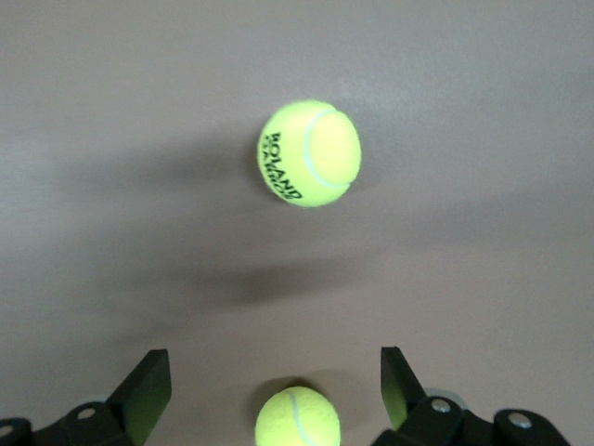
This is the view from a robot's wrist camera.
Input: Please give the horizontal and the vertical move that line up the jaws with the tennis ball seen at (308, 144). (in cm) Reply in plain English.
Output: Shift it 1.7 cm right and 10.0 cm up.
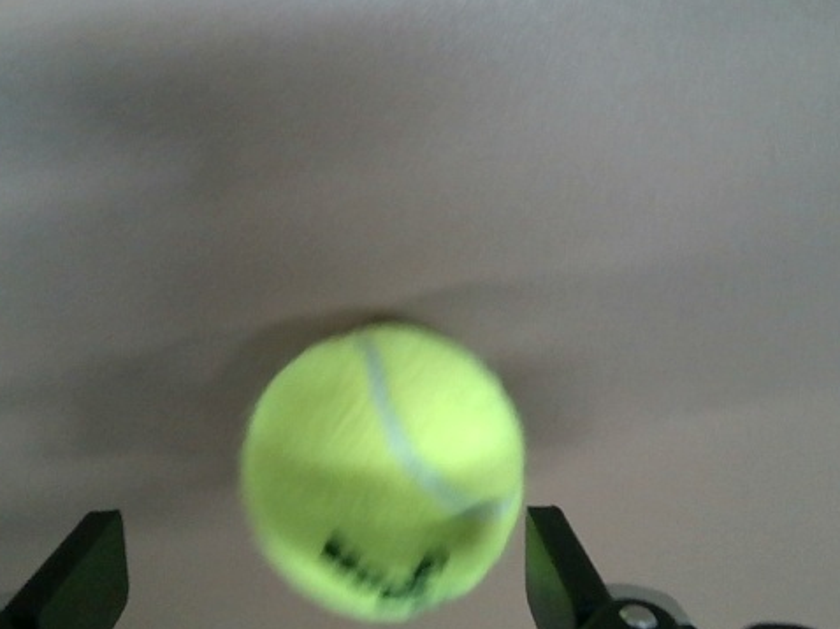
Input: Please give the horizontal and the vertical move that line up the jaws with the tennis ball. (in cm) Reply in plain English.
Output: Shift it 1.3 cm right and 3.0 cm up.
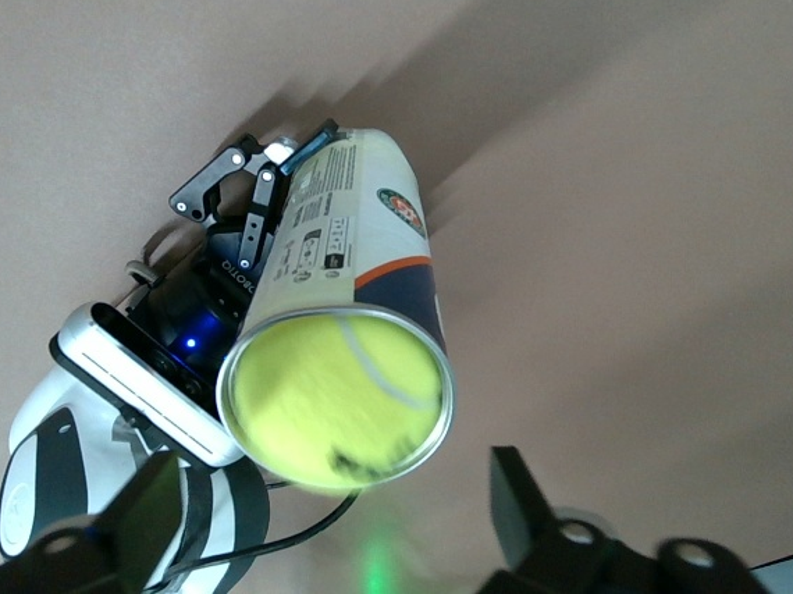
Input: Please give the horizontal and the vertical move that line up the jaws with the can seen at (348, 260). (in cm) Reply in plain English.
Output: Shift it 0.4 cm right and 5.9 cm up.
